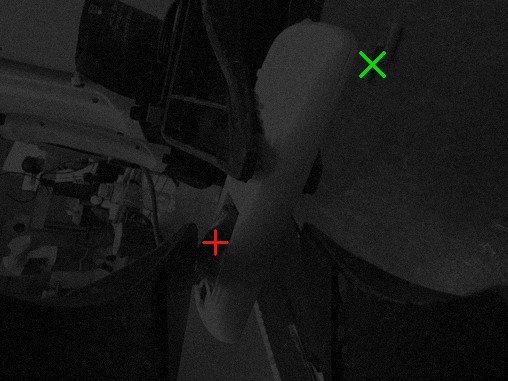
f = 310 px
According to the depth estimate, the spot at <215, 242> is 6 inches from the camera.
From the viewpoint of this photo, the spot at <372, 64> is 14 inches away.
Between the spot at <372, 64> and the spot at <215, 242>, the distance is 12 inches.
